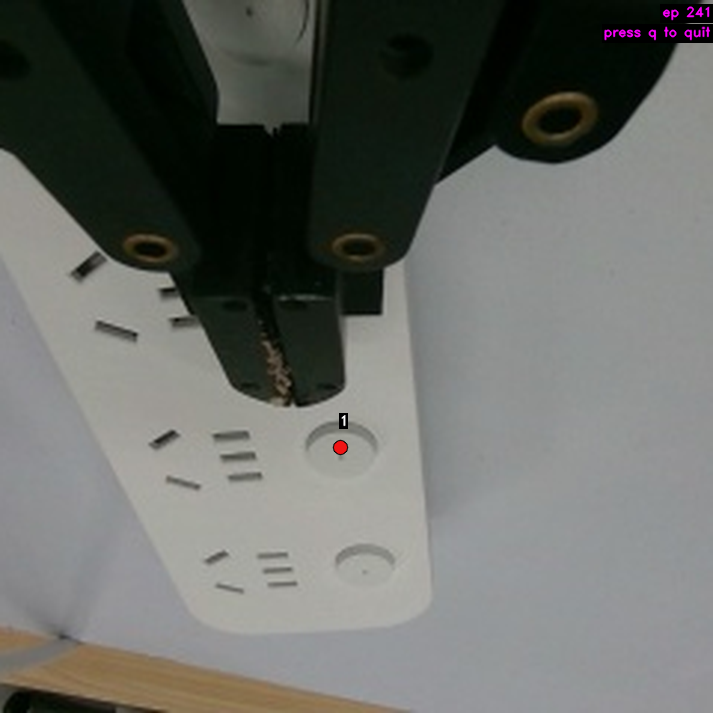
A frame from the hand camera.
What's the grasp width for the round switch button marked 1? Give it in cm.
1.4 cm

